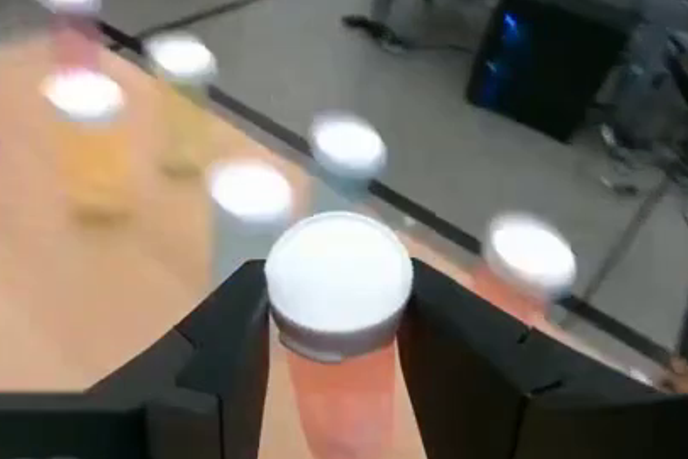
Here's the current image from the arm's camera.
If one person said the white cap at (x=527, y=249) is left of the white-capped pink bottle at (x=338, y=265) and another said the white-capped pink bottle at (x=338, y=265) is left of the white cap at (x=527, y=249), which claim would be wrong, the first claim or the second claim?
the first claim
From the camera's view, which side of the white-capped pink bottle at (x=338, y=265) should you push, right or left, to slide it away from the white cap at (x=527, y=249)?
right
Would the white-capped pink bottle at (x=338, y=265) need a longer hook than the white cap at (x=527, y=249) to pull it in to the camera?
no
